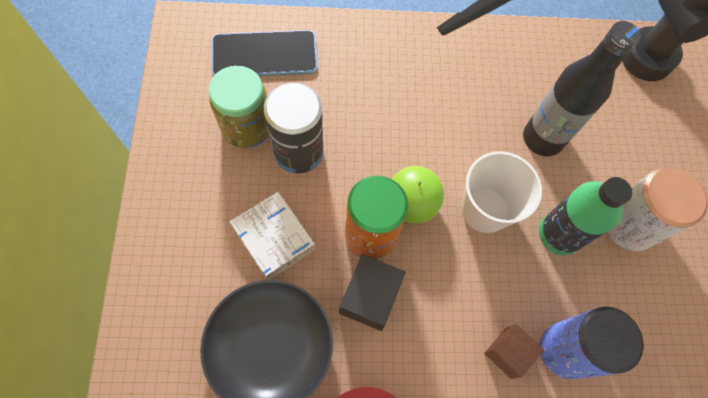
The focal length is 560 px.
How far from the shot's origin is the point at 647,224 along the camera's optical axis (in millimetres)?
640

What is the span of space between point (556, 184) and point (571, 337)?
0.239m

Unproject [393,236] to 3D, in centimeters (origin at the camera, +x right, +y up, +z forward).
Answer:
(4.4, -4.2, 62.3)

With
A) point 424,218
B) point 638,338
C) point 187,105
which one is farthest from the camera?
point 187,105

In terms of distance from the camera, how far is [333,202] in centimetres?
72.4

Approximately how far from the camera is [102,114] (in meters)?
1.430

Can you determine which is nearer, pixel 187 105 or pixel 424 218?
pixel 424 218

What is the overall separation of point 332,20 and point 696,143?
54.8cm

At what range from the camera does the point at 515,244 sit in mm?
714

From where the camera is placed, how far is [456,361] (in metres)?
0.661

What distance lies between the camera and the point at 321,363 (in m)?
0.636

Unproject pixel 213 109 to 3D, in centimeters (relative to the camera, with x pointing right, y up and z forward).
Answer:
(-16.9, 10.8, 67.5)

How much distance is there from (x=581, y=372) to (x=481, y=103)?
0.378 metres

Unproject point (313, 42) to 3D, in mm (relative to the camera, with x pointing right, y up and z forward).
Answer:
(-58, 224, 799)

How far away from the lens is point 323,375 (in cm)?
62.3

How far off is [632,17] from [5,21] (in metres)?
1.555

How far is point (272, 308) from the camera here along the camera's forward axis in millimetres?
669

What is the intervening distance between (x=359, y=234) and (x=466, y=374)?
0.701 ft

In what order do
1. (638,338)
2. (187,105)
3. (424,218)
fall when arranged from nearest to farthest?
(638,338) → (424,218) → (187,105)

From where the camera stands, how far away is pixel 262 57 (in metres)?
0.788

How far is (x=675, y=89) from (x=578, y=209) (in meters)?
0.341

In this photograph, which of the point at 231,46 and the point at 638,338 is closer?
the point at 638,338
